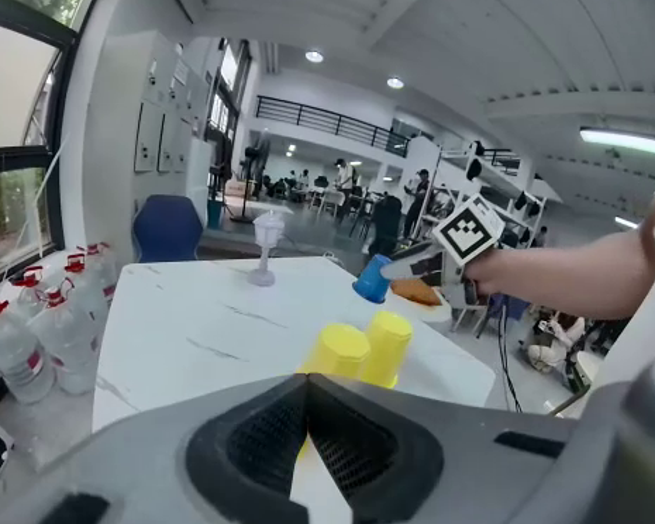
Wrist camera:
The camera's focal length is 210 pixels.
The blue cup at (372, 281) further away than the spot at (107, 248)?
Nope.
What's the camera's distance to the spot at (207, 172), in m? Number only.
2.168
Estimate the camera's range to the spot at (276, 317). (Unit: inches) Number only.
17.1
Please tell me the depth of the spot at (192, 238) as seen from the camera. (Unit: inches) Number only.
48.6
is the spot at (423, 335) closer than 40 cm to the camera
Nope.
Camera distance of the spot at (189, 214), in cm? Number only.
119.9
